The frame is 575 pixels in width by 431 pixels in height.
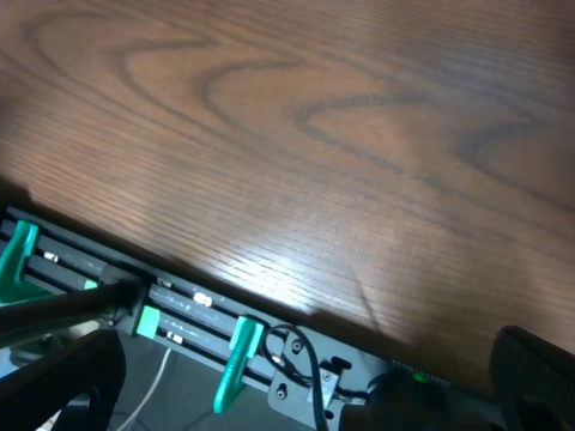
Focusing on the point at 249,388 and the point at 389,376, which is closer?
the point at 389,376

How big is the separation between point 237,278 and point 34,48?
1.045ft

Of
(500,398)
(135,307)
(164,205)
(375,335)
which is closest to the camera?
(500,398)

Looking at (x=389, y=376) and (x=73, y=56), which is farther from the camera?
(x=73, y=56)

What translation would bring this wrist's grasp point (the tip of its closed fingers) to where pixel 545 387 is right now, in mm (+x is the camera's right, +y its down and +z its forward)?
(45, -2, -24)

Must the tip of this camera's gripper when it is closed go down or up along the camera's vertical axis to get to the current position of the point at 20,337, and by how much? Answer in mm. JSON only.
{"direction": "down", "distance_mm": 34}

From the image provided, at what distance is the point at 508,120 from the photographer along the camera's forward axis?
0.957 ft

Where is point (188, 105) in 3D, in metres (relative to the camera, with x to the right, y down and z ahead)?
(-0.090, -0.100, 0.358)

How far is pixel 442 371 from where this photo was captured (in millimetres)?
296

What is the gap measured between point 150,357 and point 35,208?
0.624 ft

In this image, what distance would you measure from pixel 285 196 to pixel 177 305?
0.13 m

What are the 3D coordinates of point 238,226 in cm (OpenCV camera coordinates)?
(-4.2, 1.0, 34.1)

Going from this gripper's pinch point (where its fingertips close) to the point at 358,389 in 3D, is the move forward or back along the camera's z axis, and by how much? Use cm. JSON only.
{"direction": "forward", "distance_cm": 19.2}

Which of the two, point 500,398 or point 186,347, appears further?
point 186,347

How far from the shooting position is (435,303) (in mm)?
299

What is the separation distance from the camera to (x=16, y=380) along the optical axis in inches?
2.65

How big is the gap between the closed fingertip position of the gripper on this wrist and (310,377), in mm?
222

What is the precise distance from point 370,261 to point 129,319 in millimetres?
208

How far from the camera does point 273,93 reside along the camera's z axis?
0.34m

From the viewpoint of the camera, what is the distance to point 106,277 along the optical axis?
0.34 meters

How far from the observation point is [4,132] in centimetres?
40.8

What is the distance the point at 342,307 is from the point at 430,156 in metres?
0.14

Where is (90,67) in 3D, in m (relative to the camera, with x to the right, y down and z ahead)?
(-0.193, -0.145, 0.386)

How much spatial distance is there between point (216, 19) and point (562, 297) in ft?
1.21

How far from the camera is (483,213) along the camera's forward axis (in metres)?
0.29

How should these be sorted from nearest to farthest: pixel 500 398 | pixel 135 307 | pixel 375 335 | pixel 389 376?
pixel 500 398 < pixel 389 376 < pixel 375 335 < pixel 135 307

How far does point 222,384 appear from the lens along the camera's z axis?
29.6 cm
